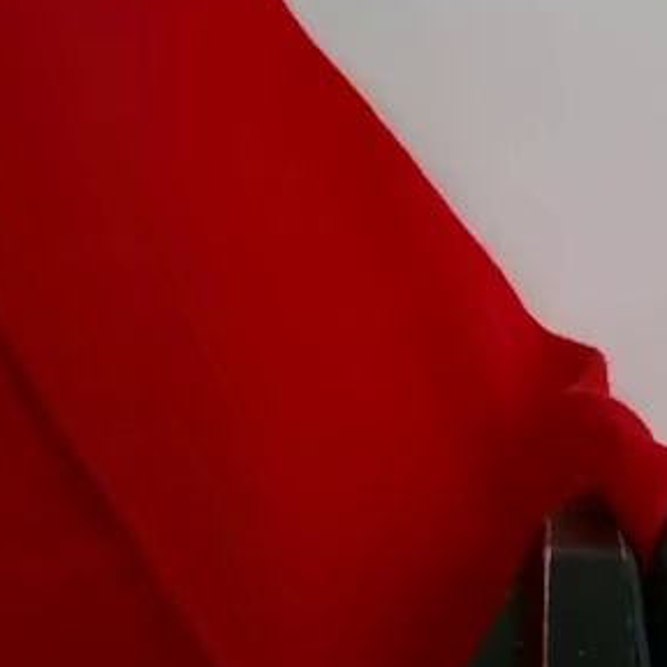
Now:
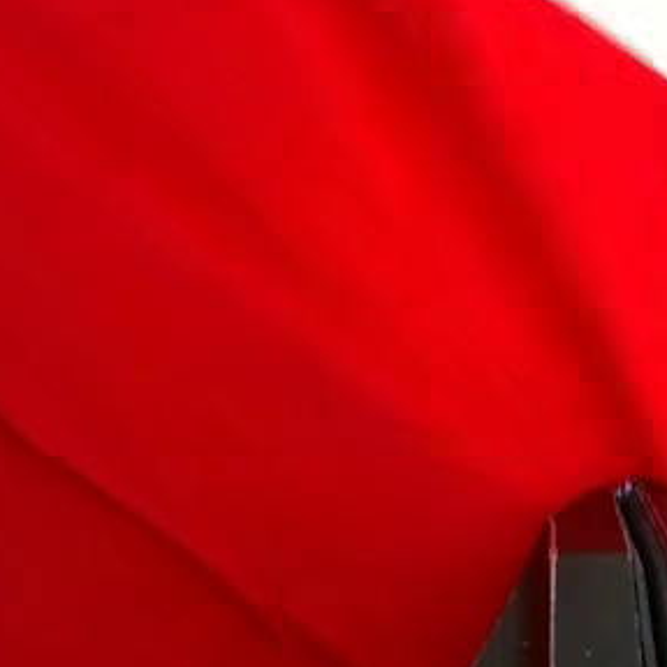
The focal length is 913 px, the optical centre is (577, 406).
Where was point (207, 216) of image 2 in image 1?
out of view
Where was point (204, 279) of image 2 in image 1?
out of view
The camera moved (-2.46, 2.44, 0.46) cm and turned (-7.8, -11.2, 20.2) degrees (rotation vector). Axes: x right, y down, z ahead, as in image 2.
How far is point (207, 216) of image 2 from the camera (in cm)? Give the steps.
Same point in image 1: out of view, so can't triangulate
Estimated depth: about 9.9 cm
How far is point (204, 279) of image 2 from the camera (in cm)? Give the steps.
Same point in image 1: out of view, so can't triangulate
Estimated depth: about 9.7 cm
